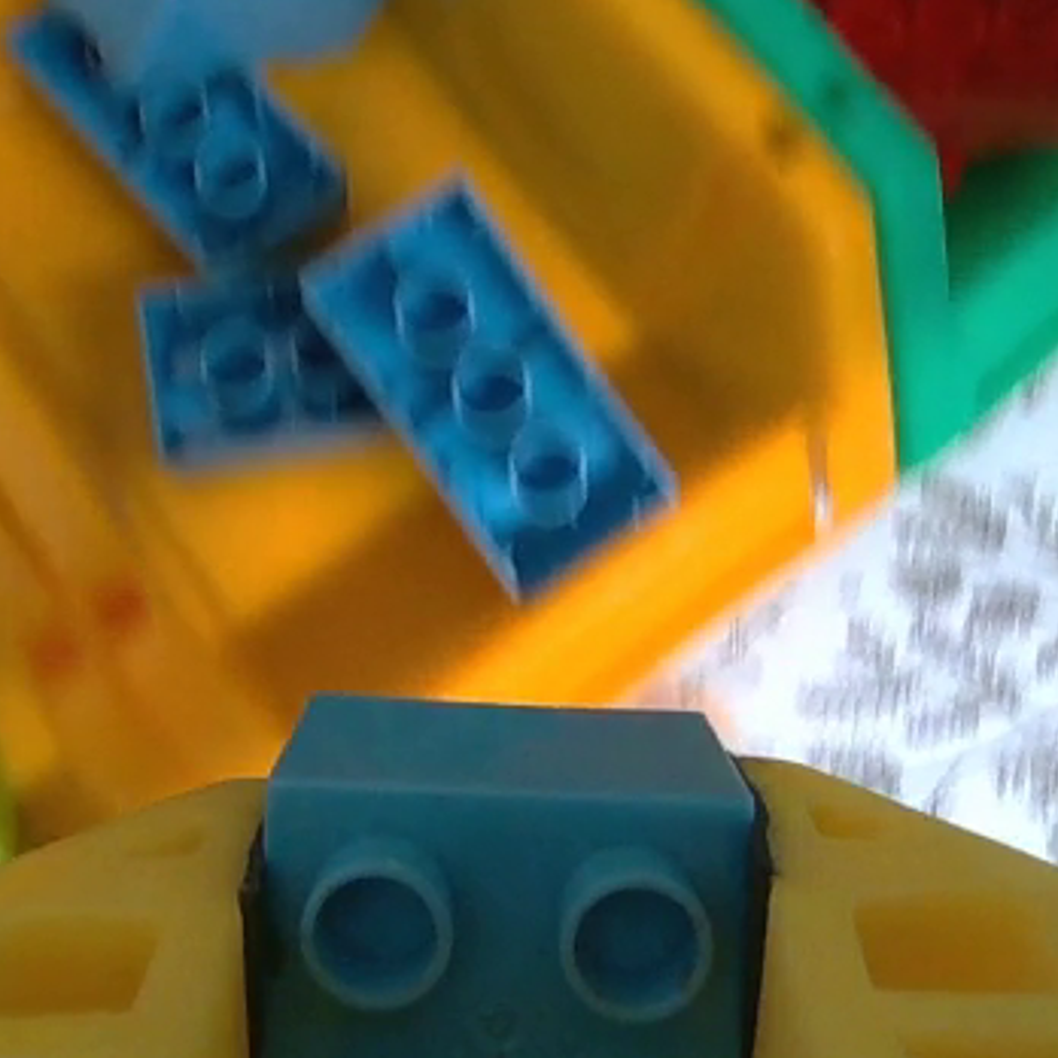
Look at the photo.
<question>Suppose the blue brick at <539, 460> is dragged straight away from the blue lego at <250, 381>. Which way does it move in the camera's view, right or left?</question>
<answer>right</answer>
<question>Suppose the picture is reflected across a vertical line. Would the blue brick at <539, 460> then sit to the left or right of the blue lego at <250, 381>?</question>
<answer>left</answer>
